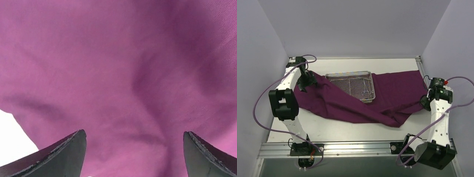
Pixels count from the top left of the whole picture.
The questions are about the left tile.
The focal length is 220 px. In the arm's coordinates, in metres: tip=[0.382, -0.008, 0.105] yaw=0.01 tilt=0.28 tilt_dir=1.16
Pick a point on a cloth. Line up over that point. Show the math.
Cloth: at (148, 74)
Where the gripper would land: (129, 77)
Error right in the image ≈ 0.019 m
Error up in the image ≈ 0.007 m
Image right, in the arm's axes = (cos(yaw), sin(yaw)) = (cos(0.01), sin(0.01)) = (1.000, 0.010)
Image up, in the arm's axes = (-sin(yaw), cos(yaw)) = (-0.010, 1.000)
Move = error right × image right + error up × image up = 0.019 × (1.000, 0.010) + 0.007 × (-0.010, 1.000) = (0.019, 0.007) m
New position = tip + move = (0.382, -0.008) + (0.019, 0.007) = (0.401, -0.001) m
Length of the move = √(0.019² + 0.007²) = 0.02025 m
Already lined up (within 0.02 m)? 0.02025 ≥ 0.02, so no
